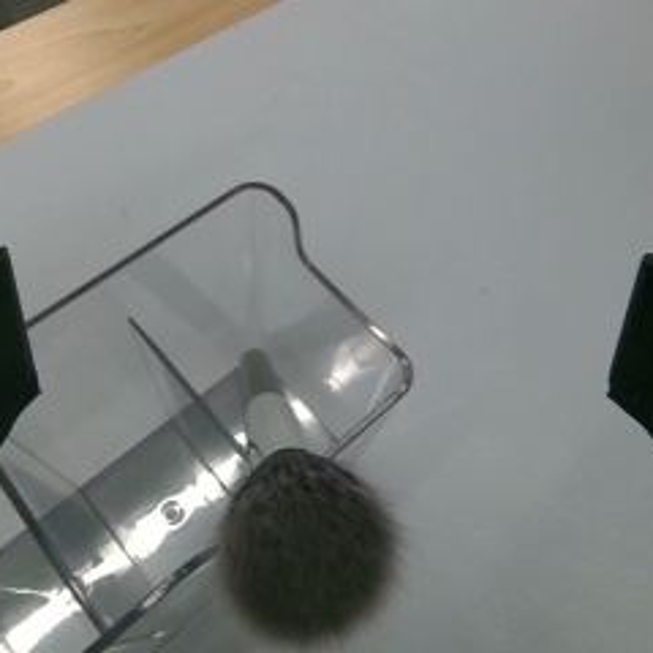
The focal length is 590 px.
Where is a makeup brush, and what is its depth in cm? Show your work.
Pixel: (303, 537)
Edges: (219, 553), (334, 462)
Apparent size = √((334 − 219)² + (553 − 462)²) = 147 px
Physical size ≈ 2.0 cm
Depth = focal length × physical size ÷ apparent size = 590 × 2.0 ÷ 147 = 8.0 cm
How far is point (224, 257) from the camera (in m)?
0.16
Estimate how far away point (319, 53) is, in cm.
31.1
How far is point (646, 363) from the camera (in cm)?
8.5
